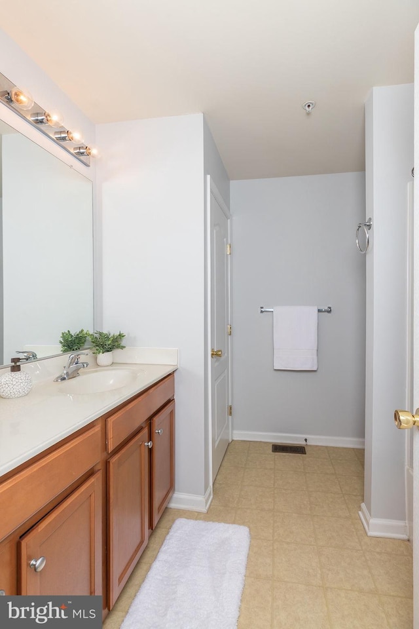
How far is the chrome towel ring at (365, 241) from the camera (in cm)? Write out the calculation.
Edge pixels: (369, 217), (364, 254)
True size: about 20.6 cm
Size in the image = sqrt((369 - 364)^2 + (254 - 217)^2) = 37 px
Focal length: about 340 px
Depth = focal length * true size / size in the image = 340 * 20.6 / 37 = 189.3 cm
